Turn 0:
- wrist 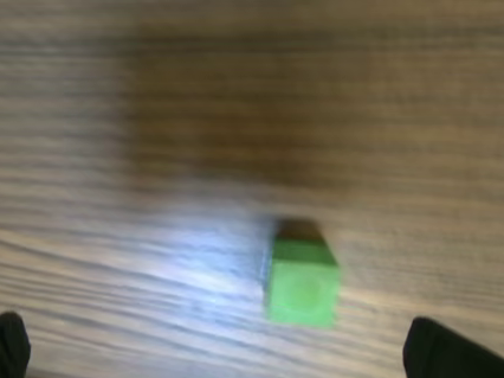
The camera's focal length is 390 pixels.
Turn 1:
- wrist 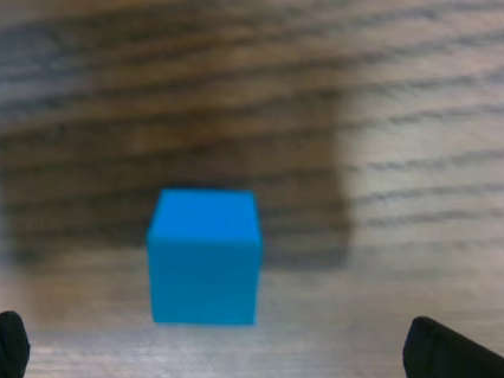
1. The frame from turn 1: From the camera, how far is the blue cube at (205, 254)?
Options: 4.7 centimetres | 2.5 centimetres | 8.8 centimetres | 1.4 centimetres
8.8 centimetres
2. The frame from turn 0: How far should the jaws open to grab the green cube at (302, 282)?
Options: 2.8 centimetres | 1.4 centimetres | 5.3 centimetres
2.8 centimetres
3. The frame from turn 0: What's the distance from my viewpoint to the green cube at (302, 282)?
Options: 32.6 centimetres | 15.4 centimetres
15.4 centimetres
